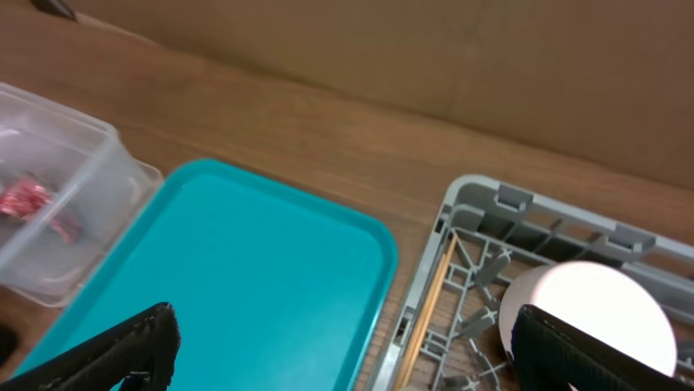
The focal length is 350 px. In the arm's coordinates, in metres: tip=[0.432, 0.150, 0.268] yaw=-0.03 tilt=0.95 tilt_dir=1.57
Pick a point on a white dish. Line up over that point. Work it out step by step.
White dish: pixel (586, 310)
Going straight down, the gripper lands at: (356, 375)
Offset right in the picture ≈ 0.171 m
Offset up in the picture ≈ 0.039 m
Picture right, in the arm's axes = (cos(yaw), sin(yaw)) = (cos(-0.03), sin(-0.03)) = (1.000, -0.030)
Picture up, in the arm's axes = (-sin(yaw), cos(yaw)) = (0.030, 1.000)
Move = offset right * picture right + offset up * picture up = 0.171 * (1.000, -0.030) + 0.039 * (0.030, 1.000) = (0.172, 0.034) m
Goal = tip + move = (0.432, 0.150) + (0.172, 0.034) = (0.604, 0.184) m
Length of the move = sqrt(0.172^2 + 0.034^2) = 0.175 m
Lined up to begin with (within 0.02 m)? 0.175 >= 0.02, so no
